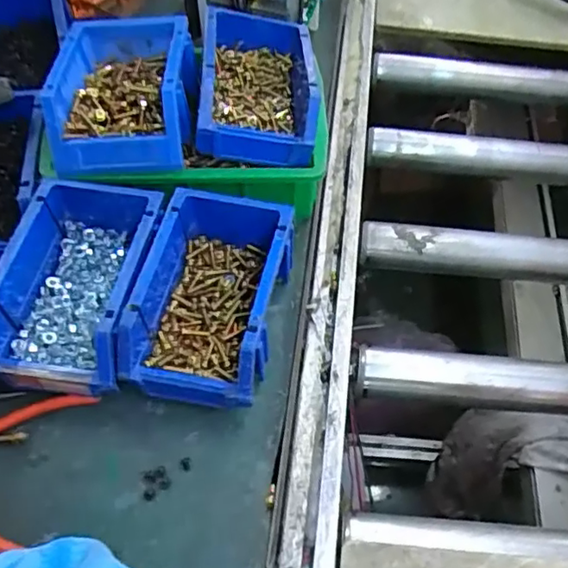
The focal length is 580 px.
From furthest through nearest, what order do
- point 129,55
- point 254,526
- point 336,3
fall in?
point 336,3, point 129,55, point 254,526

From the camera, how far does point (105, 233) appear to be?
1.726 feet

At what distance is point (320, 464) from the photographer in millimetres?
456

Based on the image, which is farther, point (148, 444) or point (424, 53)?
point (424, 53)

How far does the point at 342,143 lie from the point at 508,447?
431mm

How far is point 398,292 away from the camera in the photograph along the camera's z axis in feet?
4.742

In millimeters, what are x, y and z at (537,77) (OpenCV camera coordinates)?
(335, -273, 735)

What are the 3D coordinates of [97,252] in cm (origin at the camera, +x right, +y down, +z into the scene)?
(-16.0, -2.7, 52.1)

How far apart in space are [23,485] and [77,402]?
65 mm

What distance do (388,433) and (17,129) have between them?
0.822 metres

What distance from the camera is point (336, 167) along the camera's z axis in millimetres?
618

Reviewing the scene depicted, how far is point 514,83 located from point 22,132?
23.39 inches

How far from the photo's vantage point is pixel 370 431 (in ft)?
3.643

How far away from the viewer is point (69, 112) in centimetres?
49.9

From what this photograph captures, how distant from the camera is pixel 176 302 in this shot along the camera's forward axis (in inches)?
18.86

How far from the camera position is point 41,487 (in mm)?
431

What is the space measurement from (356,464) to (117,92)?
0.792 m

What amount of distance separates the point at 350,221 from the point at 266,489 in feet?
0.901

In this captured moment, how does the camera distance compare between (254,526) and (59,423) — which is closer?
(254,526)

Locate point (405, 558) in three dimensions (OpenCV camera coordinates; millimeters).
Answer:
(88, 198, 412)

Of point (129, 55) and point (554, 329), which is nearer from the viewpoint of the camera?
point (129, 55)

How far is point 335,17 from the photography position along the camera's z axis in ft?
2.396

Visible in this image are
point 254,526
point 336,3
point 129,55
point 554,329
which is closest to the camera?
point 254,526
